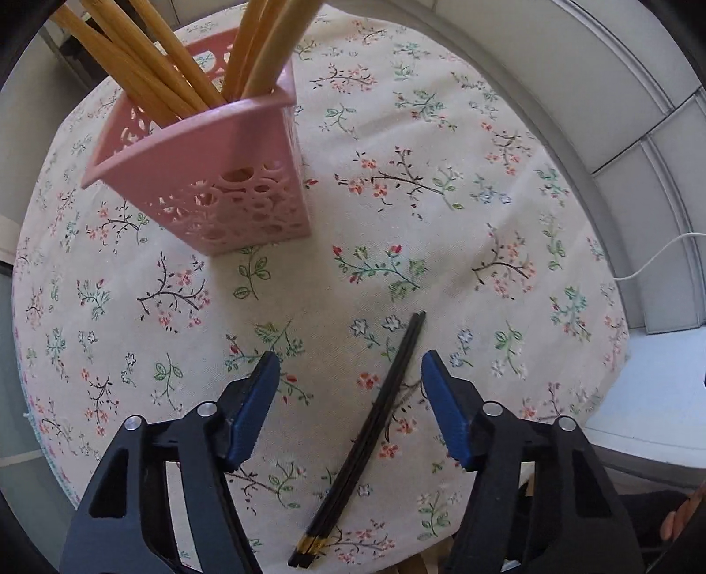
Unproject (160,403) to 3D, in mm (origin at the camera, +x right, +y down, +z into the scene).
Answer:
(-123, 73, 130)

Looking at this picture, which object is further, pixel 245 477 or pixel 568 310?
pixel 568 310

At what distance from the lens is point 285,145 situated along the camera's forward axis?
0.07 m

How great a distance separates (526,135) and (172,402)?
353 mm

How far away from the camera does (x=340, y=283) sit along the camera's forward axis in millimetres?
151

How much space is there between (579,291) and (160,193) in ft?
0.88

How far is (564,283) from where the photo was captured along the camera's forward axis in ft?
0.54

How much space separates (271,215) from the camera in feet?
0.40

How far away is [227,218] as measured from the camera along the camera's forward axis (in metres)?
0.11

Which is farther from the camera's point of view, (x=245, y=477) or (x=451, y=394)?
(x=245, y=477)

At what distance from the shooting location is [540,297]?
16.0 cm

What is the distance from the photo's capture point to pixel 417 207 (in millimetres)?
163

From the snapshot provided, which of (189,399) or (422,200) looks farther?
(422,200)

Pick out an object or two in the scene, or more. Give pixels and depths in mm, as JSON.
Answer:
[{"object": "pink holder", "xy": [212, 177], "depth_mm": 80}, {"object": "flowered cloth", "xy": [441, 146], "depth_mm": 174}]

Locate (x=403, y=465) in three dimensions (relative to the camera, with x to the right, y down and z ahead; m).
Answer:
(0.030, 0.104, 0.134)

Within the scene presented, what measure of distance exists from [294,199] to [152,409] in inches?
6.24

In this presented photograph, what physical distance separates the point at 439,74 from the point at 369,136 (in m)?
0.12

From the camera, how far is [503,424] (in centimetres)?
6.4
